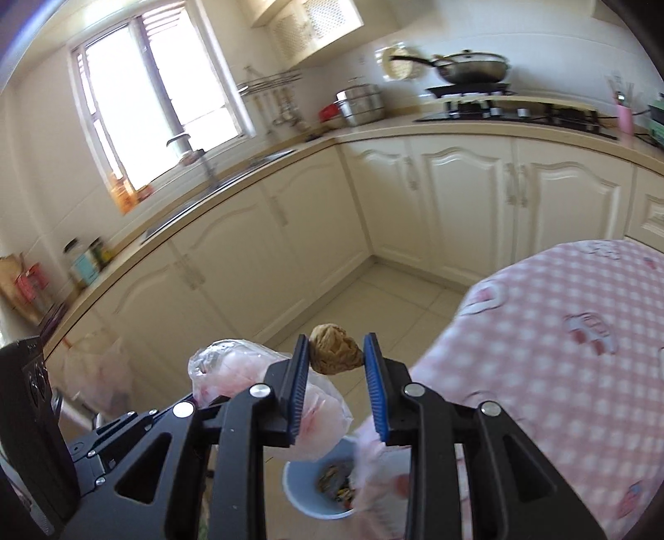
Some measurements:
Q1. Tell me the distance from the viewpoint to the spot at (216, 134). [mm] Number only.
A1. 1391

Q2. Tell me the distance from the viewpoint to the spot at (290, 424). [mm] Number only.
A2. 69

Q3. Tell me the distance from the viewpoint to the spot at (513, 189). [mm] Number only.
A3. 630

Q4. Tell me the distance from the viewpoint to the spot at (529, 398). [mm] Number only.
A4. 141

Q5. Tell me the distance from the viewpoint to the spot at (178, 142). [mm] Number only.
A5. 1162

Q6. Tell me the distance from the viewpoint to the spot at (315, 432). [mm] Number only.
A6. 140

